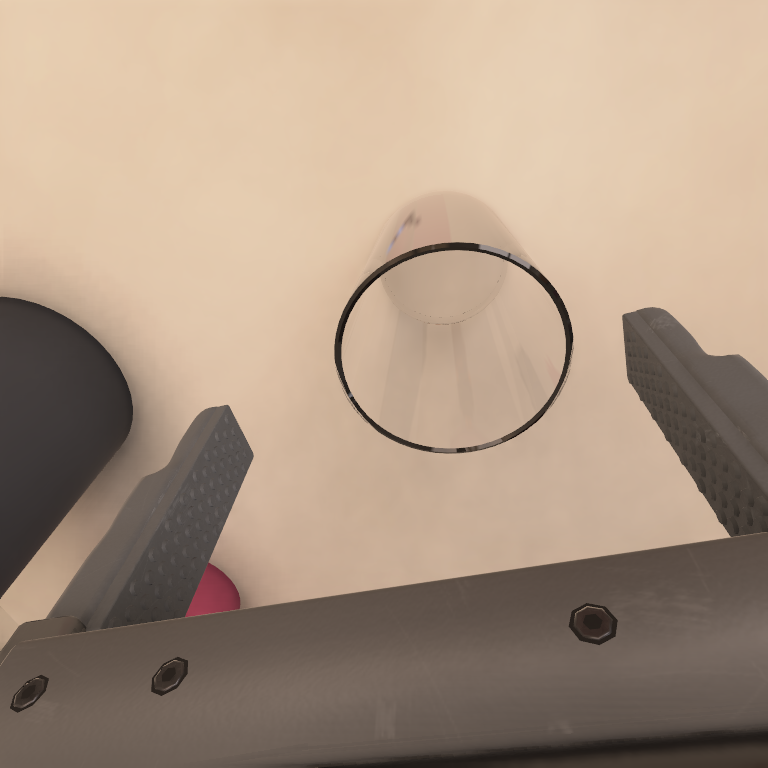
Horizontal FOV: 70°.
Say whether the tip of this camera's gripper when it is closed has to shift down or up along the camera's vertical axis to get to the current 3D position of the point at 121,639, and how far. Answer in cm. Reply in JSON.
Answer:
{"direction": "down", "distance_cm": 3.3}

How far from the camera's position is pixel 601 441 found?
271mm

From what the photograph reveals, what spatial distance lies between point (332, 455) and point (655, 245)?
179mm

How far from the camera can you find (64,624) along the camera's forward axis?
0.094 m

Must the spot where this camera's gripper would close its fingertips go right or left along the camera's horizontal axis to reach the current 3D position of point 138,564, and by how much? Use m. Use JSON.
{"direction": "left", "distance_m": 0.059}

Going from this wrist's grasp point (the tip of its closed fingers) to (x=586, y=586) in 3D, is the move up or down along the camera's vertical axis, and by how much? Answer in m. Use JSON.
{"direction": "down", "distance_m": 0.021}

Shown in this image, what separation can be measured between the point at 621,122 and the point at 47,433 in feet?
0.820

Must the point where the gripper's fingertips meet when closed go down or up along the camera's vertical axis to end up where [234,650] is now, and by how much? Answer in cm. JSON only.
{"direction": "down", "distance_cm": 3.1}

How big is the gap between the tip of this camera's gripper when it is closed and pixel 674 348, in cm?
6.5

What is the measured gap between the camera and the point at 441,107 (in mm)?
200

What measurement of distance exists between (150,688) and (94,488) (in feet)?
0.917

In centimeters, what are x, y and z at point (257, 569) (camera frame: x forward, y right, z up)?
(33.6, -7.8, -11.4)

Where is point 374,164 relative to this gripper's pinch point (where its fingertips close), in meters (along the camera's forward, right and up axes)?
(0.058, -0.014, 0.088)

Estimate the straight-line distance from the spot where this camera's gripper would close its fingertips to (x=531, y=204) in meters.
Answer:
0.107

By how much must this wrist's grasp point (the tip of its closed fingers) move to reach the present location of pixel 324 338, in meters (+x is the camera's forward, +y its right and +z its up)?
(0.097, -0.038, 0.023)

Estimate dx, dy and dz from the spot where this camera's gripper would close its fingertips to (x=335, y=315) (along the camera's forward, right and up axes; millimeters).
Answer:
(91, -32, 33)

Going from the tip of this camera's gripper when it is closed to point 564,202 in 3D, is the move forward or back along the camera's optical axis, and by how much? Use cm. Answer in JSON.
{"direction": "forward", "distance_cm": 6.0}

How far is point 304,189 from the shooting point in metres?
0.218

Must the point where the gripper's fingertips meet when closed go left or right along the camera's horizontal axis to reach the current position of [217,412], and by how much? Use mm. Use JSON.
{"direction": "left", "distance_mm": 58}

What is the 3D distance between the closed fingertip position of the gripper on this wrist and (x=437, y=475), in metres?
0.144
